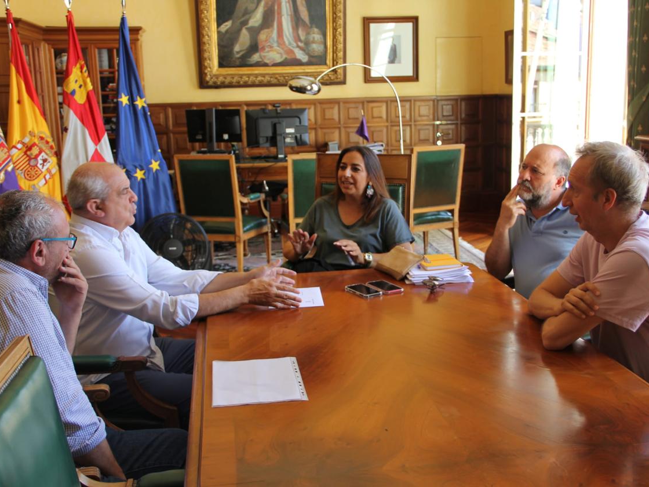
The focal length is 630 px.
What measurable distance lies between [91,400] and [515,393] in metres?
1.14

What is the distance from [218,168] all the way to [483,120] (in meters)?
4.10

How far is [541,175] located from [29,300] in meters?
2.00

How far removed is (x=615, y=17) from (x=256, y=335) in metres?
4.74

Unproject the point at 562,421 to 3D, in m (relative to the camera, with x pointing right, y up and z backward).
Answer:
(0.50, -0.37, -1.32)

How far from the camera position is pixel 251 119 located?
20.2 ft

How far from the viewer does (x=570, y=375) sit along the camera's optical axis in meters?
1.55

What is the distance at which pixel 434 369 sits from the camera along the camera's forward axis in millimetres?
1608

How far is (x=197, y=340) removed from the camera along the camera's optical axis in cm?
192

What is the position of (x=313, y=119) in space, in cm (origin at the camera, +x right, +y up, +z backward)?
(-13, 144, -732)

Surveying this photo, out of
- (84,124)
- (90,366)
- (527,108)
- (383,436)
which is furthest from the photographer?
(527,108)

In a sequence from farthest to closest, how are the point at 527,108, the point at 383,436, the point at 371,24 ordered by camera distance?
the point at 371,24 > the point at 527,108 > the point at 383,436

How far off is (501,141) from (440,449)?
6697mm

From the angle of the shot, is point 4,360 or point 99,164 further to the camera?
point 99,164

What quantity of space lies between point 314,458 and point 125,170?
4.09 m

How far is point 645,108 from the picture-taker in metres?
3.86

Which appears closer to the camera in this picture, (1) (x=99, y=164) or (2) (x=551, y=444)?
(2) (x=551, y=444)

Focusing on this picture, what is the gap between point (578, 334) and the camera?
5.43 feet

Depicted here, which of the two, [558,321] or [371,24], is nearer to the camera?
[558,321]

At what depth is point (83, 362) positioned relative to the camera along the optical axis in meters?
1.82

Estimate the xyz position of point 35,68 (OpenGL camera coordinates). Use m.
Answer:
(-2.85, 1.72, -6.19)

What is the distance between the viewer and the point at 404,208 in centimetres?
362

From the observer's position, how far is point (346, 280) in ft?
8.21
